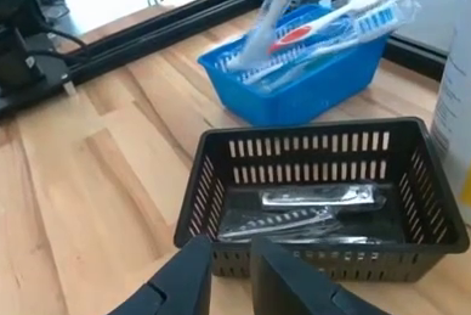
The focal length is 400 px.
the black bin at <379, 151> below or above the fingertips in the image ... above
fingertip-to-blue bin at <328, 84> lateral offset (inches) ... right 4.3
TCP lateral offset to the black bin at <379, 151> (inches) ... right 4.7
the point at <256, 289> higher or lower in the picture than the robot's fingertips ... lower
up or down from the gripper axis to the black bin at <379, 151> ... down
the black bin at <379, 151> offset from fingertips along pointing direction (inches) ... 7.0
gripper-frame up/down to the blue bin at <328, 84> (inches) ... up 0.5
